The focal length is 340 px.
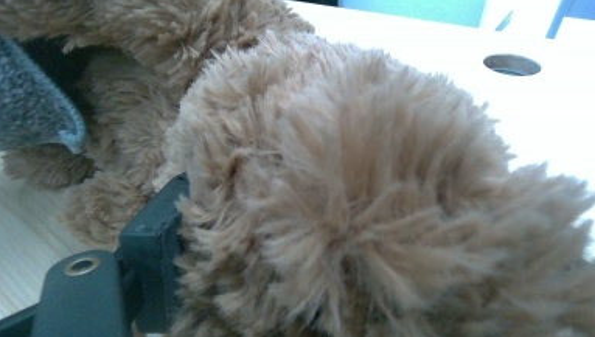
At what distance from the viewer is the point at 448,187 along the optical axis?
0.225 ft

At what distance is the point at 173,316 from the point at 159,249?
0.016m

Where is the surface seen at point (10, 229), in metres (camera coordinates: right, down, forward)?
(-0.169, 0.036, 0.199)

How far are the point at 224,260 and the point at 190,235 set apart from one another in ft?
0.037

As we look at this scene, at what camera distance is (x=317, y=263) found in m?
0.069

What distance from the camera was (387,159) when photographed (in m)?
0.070

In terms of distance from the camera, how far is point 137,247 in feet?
0.242

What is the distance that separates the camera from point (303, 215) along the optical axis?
0.235 ft

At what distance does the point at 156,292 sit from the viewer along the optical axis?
0.246ft

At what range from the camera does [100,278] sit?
0.066 meters

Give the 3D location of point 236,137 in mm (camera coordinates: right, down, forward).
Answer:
(-15, -8, 82)

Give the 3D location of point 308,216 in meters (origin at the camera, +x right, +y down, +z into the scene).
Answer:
(0.002, 0.010, 0.071)

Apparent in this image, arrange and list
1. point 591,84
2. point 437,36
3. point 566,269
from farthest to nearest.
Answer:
point 437,36 → point 591,84 → point 566,269

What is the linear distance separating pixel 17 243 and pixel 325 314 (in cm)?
20.5

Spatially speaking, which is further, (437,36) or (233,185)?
(437,36)

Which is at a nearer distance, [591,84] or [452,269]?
[452,269]

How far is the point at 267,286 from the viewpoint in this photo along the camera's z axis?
0.239 feet

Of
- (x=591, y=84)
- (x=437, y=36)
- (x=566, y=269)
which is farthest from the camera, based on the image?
(x=437, y=36)

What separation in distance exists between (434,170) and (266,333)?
49 mm

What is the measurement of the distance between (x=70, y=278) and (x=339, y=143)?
2.37 inches

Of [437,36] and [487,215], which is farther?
[437,36]

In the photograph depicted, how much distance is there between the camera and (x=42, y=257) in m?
0.183
